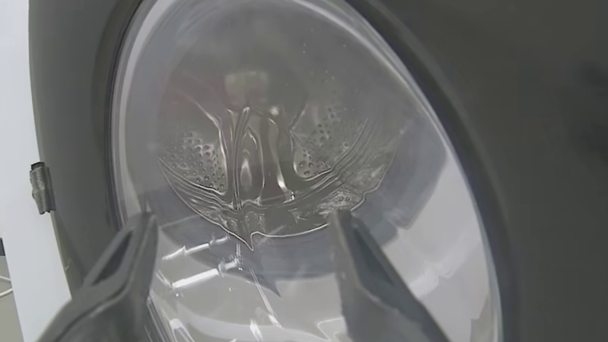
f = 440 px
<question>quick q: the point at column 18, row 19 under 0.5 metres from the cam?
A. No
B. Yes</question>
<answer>B.</answer>
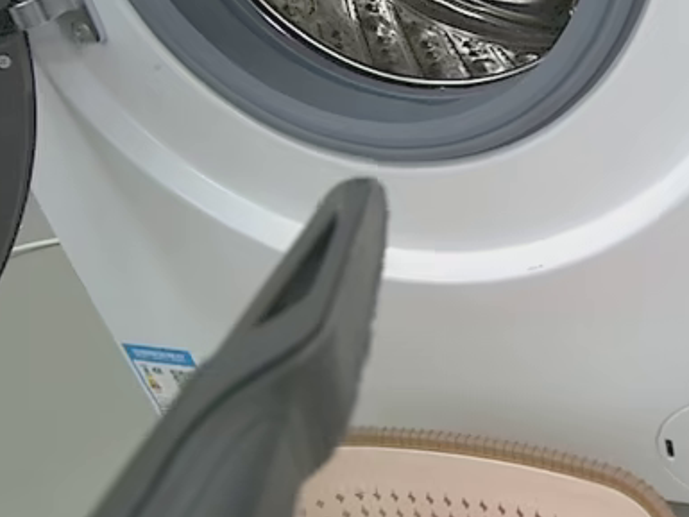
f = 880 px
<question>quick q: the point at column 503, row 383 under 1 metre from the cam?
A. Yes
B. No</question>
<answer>A.</answer>
